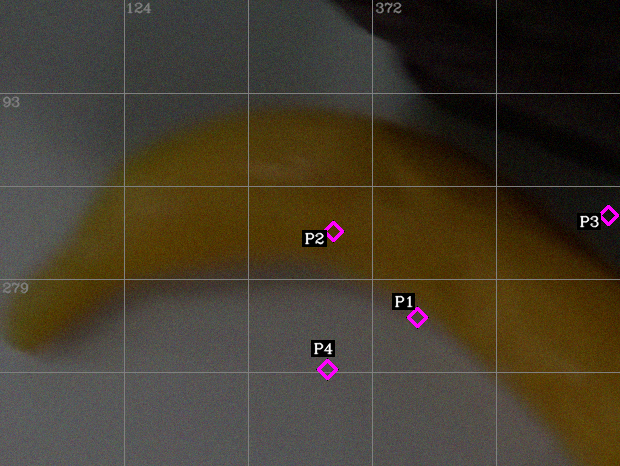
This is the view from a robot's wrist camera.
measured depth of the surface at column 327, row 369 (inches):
10.4
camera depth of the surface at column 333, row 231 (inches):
9.6
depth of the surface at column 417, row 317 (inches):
10.3
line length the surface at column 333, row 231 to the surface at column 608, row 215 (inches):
2.8
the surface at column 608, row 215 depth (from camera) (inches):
10.3
